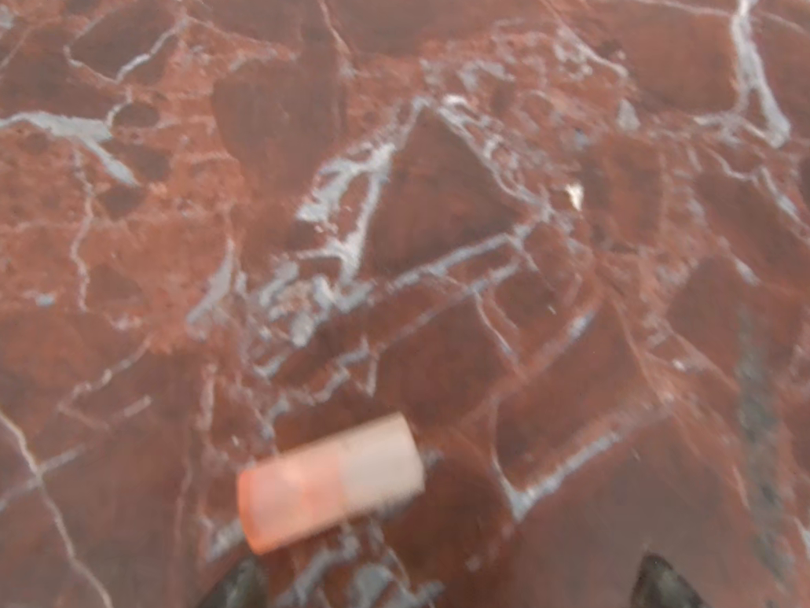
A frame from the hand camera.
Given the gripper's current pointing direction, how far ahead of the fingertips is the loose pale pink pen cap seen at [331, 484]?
0.9 inches
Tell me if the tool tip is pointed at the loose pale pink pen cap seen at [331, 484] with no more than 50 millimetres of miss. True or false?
True
